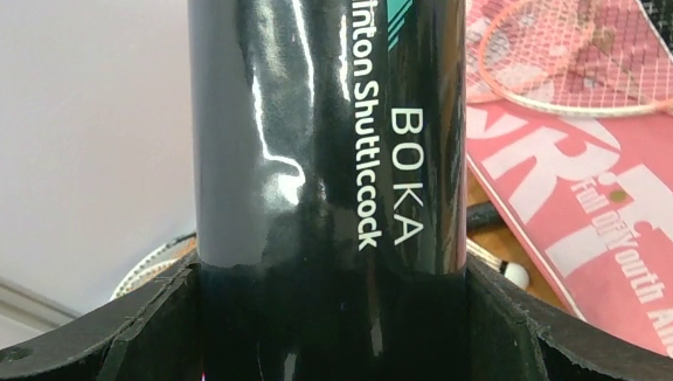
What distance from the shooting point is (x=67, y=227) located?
65.0 cm

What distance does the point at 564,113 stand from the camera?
17.79 inches

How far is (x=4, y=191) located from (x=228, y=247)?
2.013 feet

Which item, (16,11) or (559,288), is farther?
(16,11)

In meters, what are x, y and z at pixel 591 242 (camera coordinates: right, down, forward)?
(0.189, 0.039, 0.371)

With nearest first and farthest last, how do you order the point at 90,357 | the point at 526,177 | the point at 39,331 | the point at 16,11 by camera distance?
the point at 90,357
the point at 526,177
the point at 16,11
the point at 39,331

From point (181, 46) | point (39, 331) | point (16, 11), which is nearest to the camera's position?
point (16, 11)

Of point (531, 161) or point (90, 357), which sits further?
point (531, 161)

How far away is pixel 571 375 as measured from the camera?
74mm

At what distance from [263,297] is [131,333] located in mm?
26

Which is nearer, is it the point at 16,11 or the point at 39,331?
the point at 16,11

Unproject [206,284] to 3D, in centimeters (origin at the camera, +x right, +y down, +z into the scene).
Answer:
(-3.0, 2.1, 11.5)

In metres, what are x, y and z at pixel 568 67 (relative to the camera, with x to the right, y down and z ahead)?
(0.222, -0.118, 0.482)

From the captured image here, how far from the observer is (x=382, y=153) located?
9.8cm

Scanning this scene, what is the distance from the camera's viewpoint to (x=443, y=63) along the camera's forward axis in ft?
0.342

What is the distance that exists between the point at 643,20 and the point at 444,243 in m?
0.477

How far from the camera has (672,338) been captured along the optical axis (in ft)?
1.031

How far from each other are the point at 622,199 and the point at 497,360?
0.332 metres

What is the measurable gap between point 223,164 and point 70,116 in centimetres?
56.5

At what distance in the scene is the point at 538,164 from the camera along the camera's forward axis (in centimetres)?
44.0

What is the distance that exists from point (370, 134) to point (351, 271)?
27 mm

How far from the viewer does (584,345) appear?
3.21 inches

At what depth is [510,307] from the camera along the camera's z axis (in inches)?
3.96
